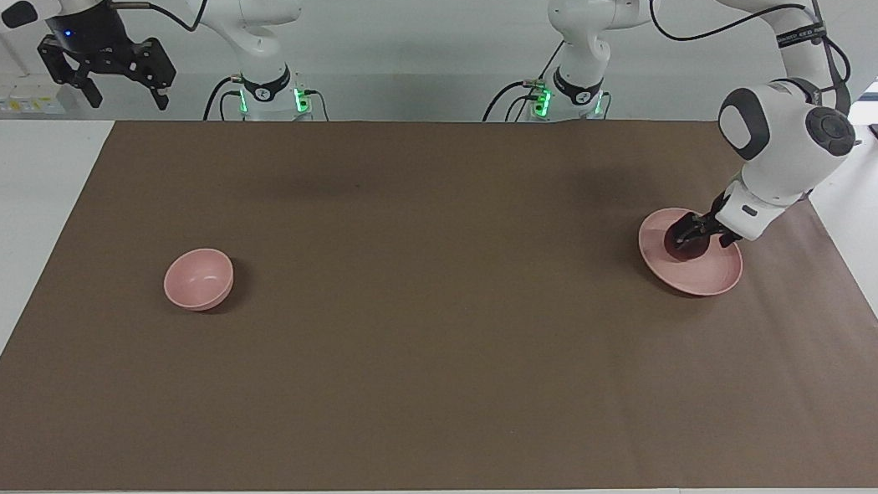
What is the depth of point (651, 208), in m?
1.091
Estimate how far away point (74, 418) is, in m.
0.829
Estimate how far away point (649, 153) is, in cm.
118.2
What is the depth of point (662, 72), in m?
1.934
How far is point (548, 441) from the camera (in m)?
0.820
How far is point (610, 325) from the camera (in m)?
0.939
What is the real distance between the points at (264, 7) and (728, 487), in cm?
122.5
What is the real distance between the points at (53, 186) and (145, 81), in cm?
63.3
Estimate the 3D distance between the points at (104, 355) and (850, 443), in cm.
125.0
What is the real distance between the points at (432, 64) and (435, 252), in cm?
108.2
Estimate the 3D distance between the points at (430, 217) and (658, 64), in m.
1.332
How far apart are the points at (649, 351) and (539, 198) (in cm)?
37.1
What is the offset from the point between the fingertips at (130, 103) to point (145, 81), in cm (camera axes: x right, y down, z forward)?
4.7, -1.8, -4.8
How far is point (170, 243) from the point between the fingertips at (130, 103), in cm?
39.5
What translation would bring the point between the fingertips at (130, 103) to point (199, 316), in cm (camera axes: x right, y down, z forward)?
0.2, 33.8, 22.7
